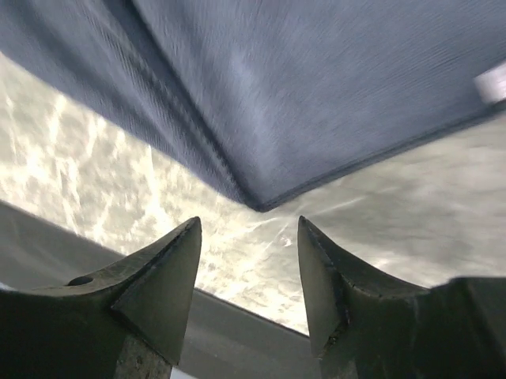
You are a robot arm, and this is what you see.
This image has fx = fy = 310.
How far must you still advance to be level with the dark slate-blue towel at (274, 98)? roughly 1.8 inches
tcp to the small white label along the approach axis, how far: roughly 1.0 inches
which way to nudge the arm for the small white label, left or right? right
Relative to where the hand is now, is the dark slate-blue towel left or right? right
